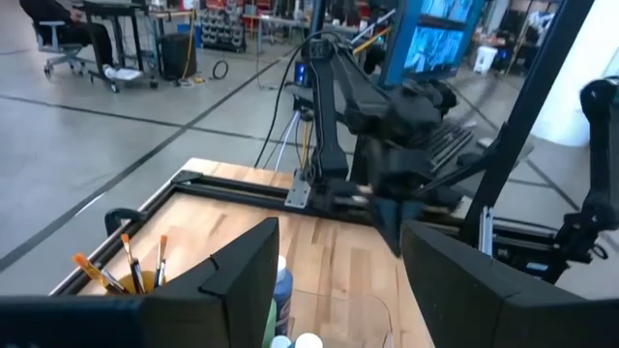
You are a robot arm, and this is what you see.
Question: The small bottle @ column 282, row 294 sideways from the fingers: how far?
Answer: 0.048 m left

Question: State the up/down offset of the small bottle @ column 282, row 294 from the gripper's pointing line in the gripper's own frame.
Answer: 0.221 m down

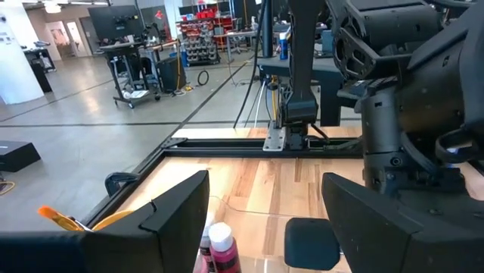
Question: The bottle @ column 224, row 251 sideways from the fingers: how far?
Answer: 0.033 m left

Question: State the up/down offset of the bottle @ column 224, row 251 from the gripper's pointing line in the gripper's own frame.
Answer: 0.155 m down

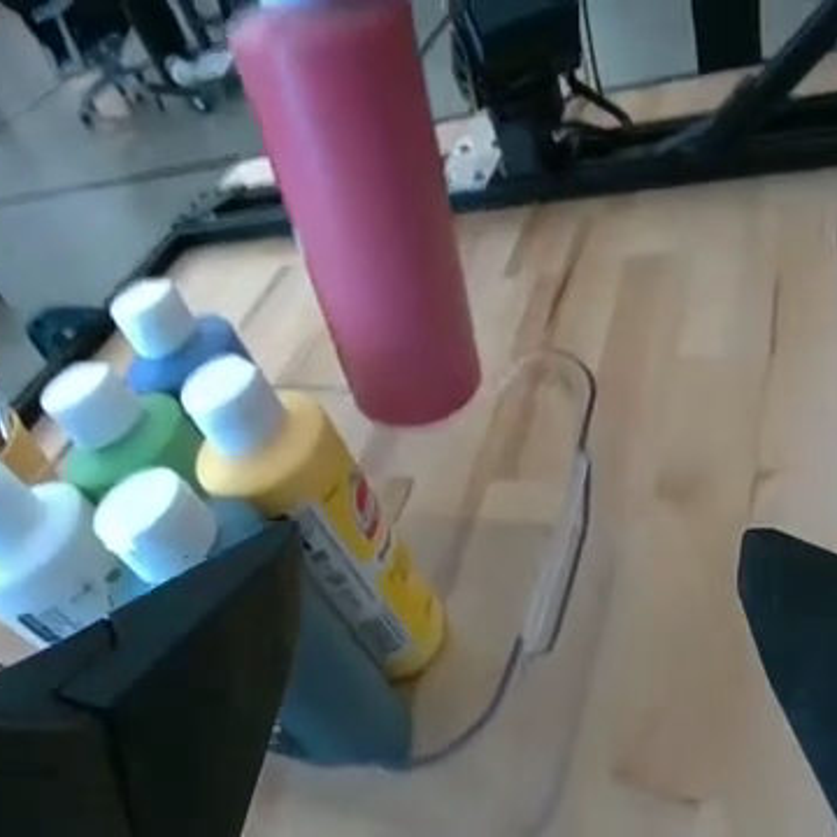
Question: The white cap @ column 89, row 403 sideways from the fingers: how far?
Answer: 0.141 m left

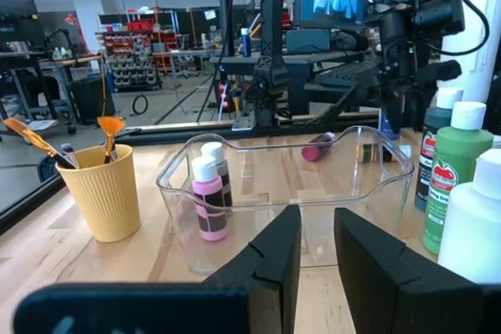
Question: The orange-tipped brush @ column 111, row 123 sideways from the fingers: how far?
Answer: 0.219 m left

